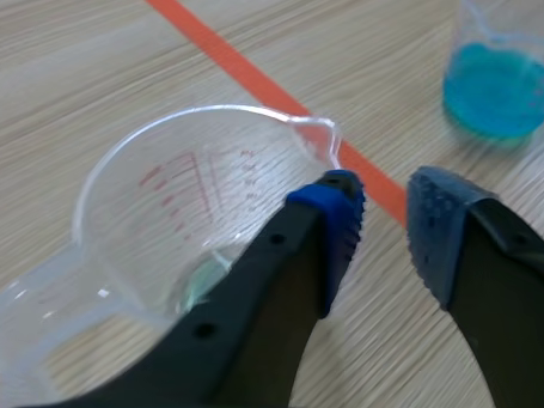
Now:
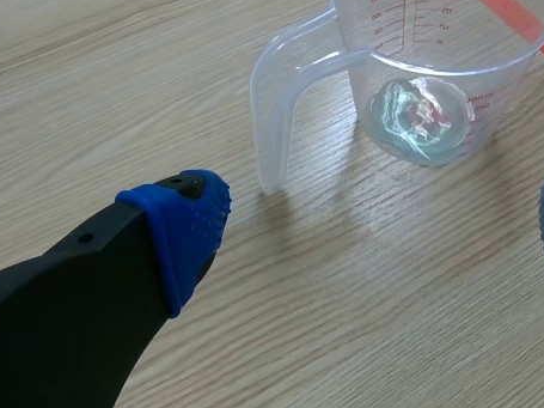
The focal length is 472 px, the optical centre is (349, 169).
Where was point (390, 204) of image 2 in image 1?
out of view
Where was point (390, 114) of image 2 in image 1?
hidden
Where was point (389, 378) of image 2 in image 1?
out of view
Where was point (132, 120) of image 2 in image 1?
out of view
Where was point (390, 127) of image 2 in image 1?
hidden
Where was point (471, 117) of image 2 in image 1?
hidden
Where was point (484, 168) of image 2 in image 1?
[313, 351]
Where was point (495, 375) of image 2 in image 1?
out of view
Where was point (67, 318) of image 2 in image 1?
on the gripper
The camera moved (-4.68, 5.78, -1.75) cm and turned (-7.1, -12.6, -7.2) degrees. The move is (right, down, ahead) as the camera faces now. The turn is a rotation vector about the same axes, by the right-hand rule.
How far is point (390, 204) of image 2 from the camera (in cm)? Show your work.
In image 1: out of view, so can't triangulate
Estimated depth ≈ 23.4 cm
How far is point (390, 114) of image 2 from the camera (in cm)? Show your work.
In image 1: hidden, so can't triangulate
Estimated depth ≈ 20.5 cm
